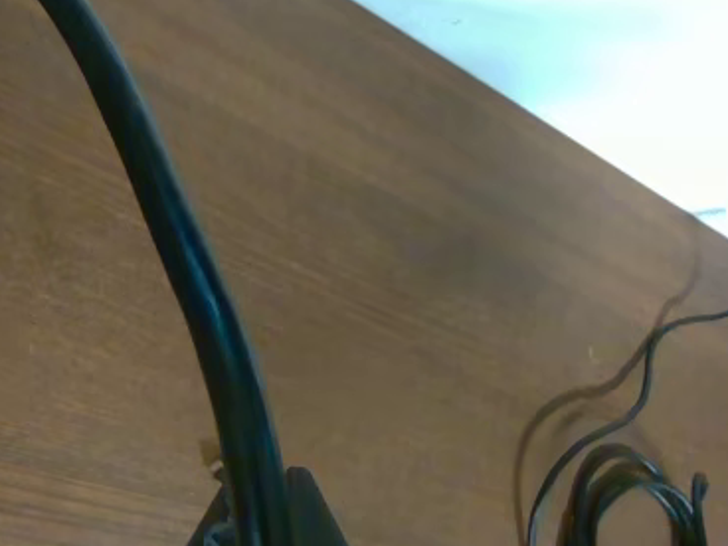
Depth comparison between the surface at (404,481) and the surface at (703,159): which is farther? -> the surface at (703,159)
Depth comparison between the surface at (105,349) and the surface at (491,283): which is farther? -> the surface at (491,283)
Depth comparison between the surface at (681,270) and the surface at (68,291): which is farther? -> the surface at (681,270)
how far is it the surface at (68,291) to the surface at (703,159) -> about 55.4 cm
